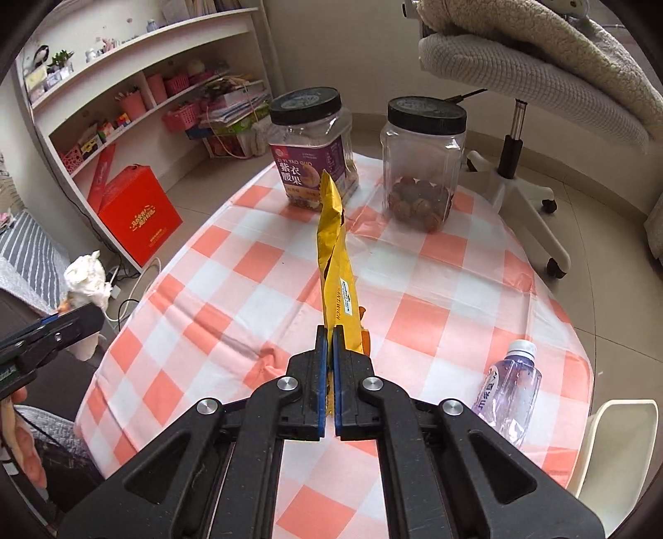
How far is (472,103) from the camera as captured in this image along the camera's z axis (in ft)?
2.547

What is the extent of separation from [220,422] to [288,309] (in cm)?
22.5

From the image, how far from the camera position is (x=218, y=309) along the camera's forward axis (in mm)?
299

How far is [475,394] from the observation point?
7.76 inches

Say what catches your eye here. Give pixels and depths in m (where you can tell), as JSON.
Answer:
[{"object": "small plastic water bottle", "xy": [512, 388]}, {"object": "office chair", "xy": [522, 108], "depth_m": 0.373}, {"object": "yellow snack wrapper", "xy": [336, 257], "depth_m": 0.125}]

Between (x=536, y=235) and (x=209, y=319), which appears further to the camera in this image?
(x=536, y=235)

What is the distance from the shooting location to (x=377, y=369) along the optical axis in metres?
0.232

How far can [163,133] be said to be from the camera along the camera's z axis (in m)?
0.956

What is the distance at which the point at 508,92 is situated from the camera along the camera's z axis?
211 millimetres

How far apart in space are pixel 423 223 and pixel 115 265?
42.17 inches

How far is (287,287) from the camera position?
0.997ft

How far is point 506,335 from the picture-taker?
0.223 m

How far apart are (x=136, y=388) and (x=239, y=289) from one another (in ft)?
0.686

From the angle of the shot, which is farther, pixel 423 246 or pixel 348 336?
pixel 423 246

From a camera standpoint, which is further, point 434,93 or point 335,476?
point 434,93

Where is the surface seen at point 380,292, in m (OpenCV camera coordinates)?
(0.054, 0.023, 0.281)

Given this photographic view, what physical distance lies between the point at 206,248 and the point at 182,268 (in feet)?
0.166

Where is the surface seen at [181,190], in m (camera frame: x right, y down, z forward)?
(-0.750, -0.403, 1.076)
